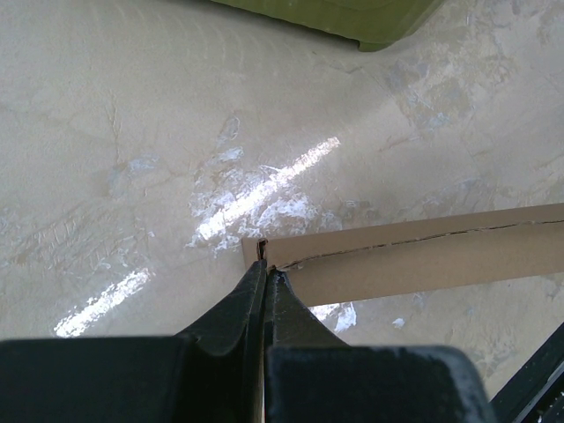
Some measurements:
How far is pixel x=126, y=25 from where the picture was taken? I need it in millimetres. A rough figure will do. Around 288 mm
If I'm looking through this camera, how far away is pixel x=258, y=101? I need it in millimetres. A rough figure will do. Around 299 mm
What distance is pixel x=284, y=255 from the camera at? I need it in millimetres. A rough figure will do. Around 151 mm
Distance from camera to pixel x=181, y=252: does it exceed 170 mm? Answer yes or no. Yes
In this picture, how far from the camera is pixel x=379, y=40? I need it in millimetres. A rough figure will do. Around 293 mm
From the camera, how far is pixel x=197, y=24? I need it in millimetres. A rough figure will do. Around 299 mm
